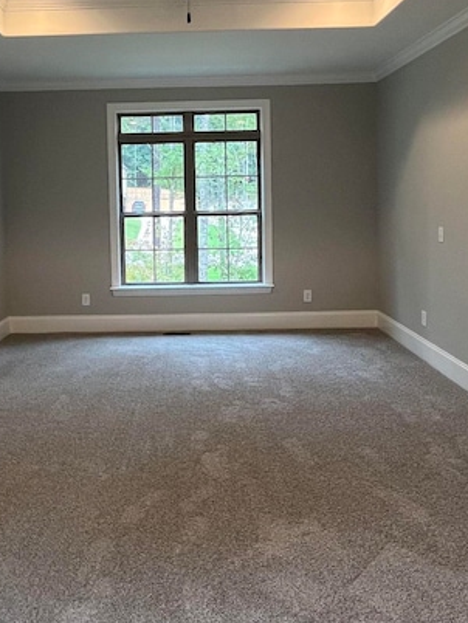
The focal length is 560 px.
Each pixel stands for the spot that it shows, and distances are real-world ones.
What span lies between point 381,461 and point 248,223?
10.5 ft

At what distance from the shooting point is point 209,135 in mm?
5439

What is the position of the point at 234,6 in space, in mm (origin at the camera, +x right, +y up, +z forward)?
(4, 2180, 3703)

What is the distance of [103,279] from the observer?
552 centimetres

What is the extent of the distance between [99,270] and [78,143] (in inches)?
50.5

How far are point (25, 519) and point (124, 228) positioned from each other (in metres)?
3.62

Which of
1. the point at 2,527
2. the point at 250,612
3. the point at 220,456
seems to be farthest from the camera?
the point at 220,456

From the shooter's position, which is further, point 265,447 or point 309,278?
point 309,278

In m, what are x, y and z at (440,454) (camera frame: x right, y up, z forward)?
(1.01, -0.67, 3.09)

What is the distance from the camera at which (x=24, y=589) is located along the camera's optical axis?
78.8 inches

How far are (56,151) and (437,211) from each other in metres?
3.47

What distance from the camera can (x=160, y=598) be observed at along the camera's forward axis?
1996 millimetres

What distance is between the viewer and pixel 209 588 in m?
2.06

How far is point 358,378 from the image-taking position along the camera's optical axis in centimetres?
422

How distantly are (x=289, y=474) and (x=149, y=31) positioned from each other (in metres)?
2.96

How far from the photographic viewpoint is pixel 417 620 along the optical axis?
1.97m

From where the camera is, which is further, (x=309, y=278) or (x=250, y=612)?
(x=309, y=278)

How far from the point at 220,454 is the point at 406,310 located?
261 centimetres

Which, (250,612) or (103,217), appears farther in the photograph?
(103,217)

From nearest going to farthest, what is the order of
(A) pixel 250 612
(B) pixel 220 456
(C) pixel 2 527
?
(A) pixel 250 612 < (C) pixel 2 527 < (B) pixel 220 456

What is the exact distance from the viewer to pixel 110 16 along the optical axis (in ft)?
11.8

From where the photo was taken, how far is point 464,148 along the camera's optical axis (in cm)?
375

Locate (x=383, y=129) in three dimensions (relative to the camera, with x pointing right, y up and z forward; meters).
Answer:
(1.39, 1.75, 5.23)
